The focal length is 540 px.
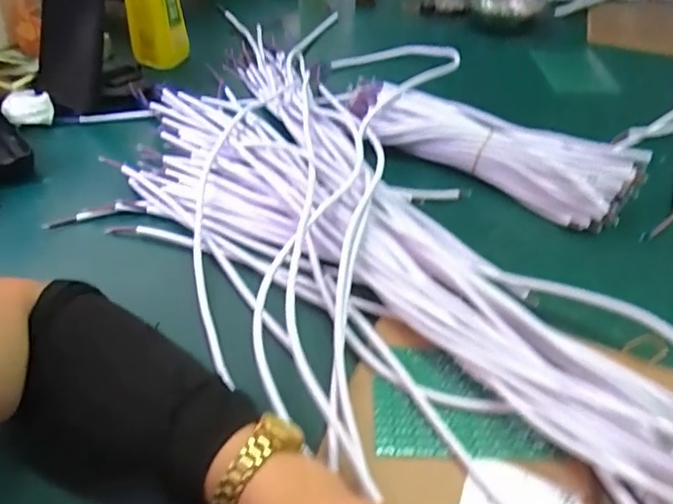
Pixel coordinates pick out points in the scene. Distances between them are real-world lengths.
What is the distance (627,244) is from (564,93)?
1.095ft

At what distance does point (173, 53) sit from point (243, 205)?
1.173 ft

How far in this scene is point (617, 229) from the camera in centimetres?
50.4

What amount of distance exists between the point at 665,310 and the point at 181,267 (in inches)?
16.89

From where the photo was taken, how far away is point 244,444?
28.5cm

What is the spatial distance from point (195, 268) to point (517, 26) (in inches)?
24.26

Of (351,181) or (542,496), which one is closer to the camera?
(542,496)

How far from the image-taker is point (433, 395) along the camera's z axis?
1.234ft

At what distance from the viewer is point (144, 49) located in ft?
2.434

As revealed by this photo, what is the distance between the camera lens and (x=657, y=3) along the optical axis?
0.880m

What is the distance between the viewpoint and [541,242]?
512mm

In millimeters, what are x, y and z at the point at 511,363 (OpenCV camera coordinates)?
(118, 75, 365)

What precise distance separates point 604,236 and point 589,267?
0.036 meters

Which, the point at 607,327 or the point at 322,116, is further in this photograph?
the point at 322,116

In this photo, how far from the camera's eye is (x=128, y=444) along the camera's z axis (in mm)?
343

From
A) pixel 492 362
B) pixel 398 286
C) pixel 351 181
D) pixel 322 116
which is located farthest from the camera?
pixel 322 116

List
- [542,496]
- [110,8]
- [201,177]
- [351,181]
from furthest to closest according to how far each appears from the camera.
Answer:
[110,8] > [201,177] > [351,181] > [542,496]

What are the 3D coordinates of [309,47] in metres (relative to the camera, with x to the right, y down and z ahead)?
(-0.040, -0.295, 0.779)

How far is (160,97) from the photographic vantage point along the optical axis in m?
0.624

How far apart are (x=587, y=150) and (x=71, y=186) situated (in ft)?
1.663

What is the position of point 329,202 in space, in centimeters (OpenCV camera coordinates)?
(-0.6, -4.1, 45.1)

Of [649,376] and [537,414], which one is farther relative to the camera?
[649,376]

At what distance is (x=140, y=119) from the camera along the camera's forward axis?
2.053 feet
